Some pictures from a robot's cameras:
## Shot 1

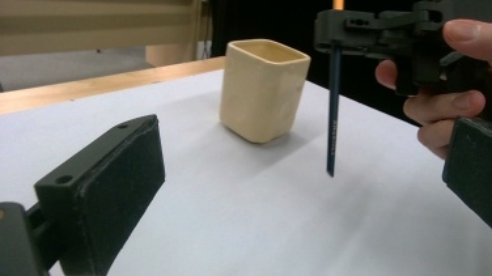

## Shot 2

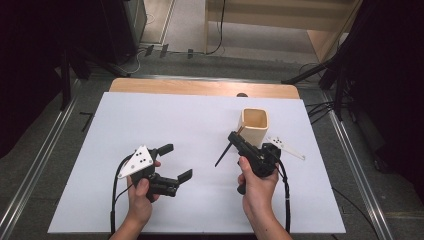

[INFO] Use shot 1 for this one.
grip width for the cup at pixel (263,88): 9.9 cm.
